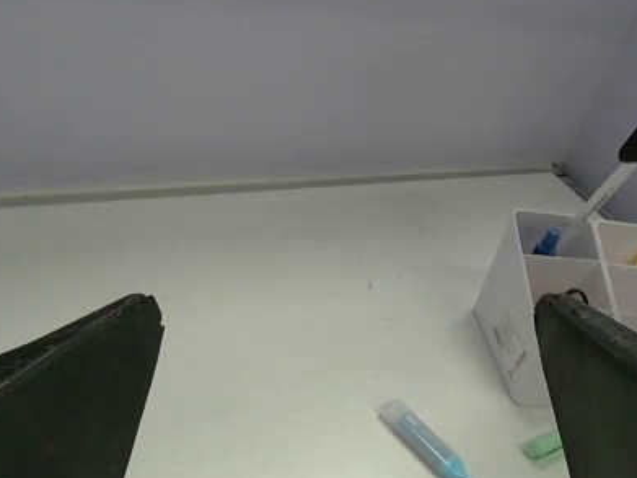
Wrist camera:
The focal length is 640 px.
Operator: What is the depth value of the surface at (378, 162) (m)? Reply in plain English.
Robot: It's roughly 0.91 m from the lens.
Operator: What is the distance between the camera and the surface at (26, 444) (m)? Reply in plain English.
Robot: The surface at (26, 444) sits about 0.10 m away.
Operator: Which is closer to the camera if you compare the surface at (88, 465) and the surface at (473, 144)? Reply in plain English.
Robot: I'd say the surface at (88, 465).
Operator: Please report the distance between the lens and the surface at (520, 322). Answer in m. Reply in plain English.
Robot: Depth: 0.60 m.
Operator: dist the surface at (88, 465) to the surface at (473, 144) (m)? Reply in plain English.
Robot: Roughly 0.91 m.
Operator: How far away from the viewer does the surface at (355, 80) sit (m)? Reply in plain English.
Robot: Looks like 0.81 m.
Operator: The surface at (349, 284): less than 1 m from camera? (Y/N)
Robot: Y.
